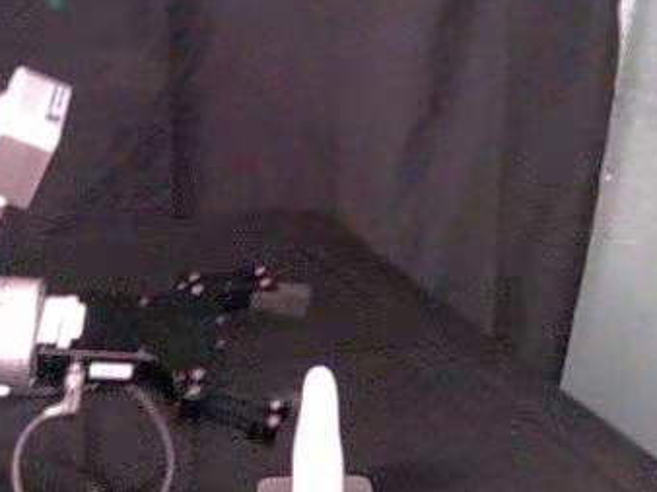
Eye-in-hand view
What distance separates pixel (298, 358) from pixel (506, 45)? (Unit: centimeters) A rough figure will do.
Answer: 46 cm
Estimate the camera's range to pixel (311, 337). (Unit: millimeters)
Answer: 661 mm
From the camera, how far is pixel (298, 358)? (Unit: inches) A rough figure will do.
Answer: 25 in
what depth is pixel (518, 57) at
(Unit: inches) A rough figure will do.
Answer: 34 in
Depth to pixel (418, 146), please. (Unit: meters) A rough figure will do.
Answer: 0.92 m
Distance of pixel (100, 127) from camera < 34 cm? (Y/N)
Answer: N
